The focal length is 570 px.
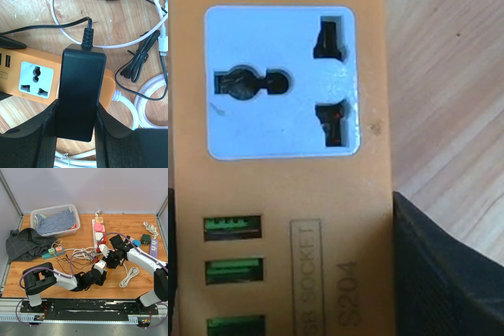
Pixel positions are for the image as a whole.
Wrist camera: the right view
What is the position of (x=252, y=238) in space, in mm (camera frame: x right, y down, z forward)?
(-19, 15, 125)

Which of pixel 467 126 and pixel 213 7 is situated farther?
pixel 467 126

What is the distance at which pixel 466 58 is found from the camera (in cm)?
18.1

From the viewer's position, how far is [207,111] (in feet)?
0.40

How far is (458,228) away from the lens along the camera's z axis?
17.5cm

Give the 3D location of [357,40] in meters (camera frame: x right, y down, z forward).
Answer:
(0.005, -0.029, 0.130)

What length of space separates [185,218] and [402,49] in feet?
0.29

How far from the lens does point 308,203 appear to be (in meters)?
0.13

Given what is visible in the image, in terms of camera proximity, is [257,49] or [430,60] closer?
[257,49]

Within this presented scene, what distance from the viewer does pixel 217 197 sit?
0.12m

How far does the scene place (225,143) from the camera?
12.3cm

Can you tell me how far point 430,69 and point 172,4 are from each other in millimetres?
86

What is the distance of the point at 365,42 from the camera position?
130 mm

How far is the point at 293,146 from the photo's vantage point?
12.7 centimetres

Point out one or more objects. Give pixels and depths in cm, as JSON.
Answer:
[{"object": "orange socket strip", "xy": [282, 207], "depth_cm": 12.6}]

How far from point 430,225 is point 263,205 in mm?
36
